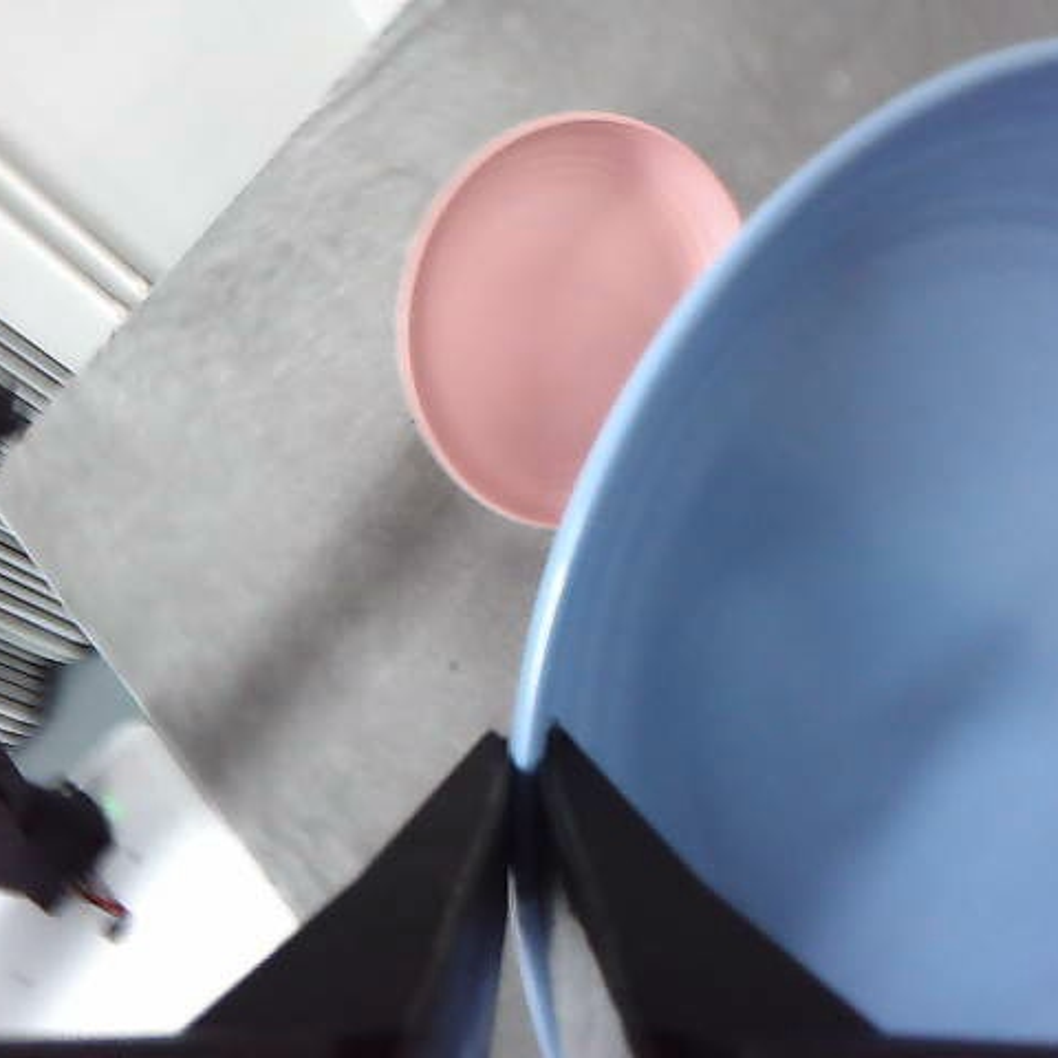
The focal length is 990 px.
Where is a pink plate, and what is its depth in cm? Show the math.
Location: (569, 236)
Endpoints: (438, 457), (641, 124)
Apparent span = √((641 − 438)² + (457 − 124)²) = 390 px
Real span ≈ 18.6 cm
Distance = focal length × real span / apparent span = 990 × 18.6 / 390 = 47.2 cm
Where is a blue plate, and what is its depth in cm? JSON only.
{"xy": [871, 618], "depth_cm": 16.5}
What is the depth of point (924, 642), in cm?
16.9
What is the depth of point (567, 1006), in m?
0.10
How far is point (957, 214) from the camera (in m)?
0.15
